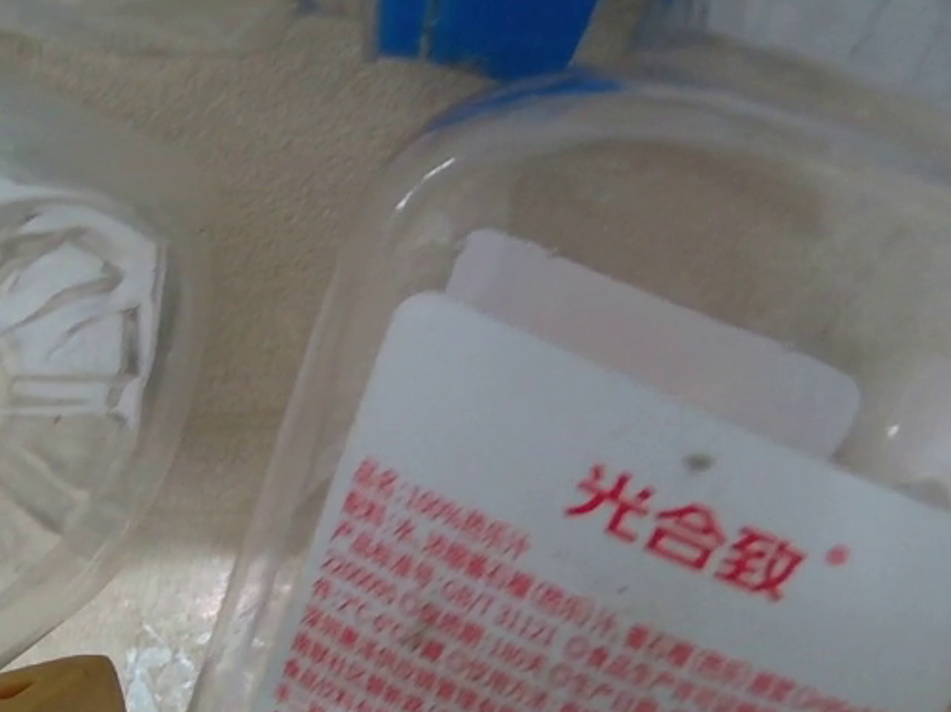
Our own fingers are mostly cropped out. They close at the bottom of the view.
### Determine the lateral and vertical displacement of the end effector required to align it with the labelled bottle seen at column 617, row 600 in the gripper's own frame. (in centimeters) Use signs: + is right and down.
(+1.1, -3.6)

